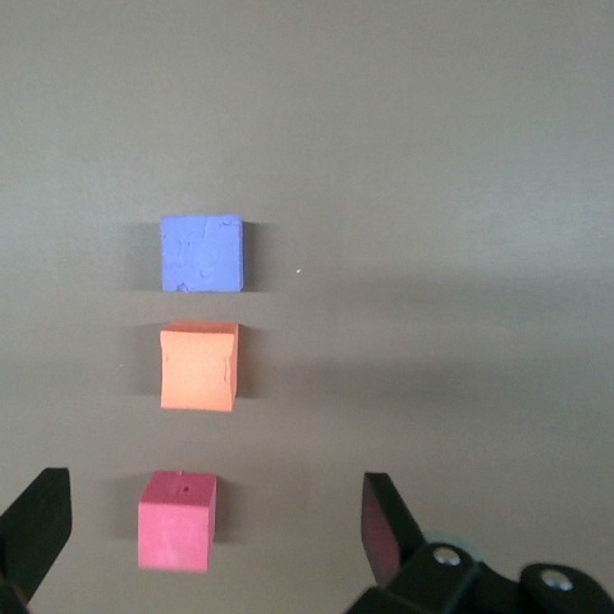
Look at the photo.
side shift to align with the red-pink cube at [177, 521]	0.050 m left
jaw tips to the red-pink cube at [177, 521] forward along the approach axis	0.241 m
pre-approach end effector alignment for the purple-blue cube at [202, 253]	0.025 m left, 0.088 m up
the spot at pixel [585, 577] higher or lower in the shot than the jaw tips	Lower
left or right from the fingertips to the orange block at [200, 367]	Left
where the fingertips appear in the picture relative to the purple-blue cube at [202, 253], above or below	Below
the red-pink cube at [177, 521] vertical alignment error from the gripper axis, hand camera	0.135 m down
